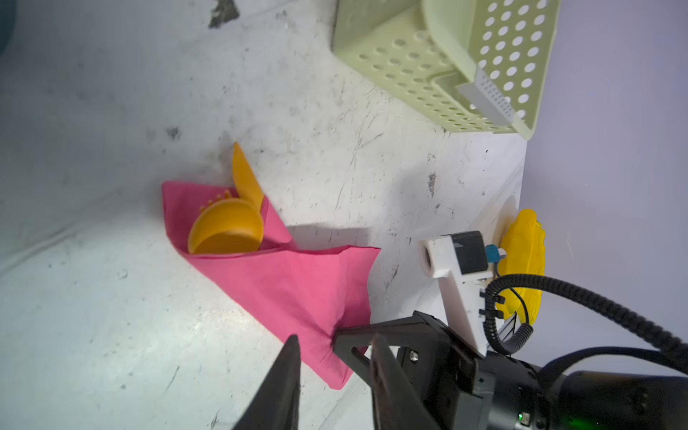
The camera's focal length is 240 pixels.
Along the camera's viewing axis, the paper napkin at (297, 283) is 17.3 centimetres out.
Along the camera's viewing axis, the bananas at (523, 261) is 40.8 centimetres out.
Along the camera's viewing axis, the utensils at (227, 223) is 13.2 centimetres out.
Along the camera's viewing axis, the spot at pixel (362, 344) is 19.8 centimetres out.
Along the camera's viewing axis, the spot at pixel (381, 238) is 24.6 centimetres out.
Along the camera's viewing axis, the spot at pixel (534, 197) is 53.0 centimetres out.
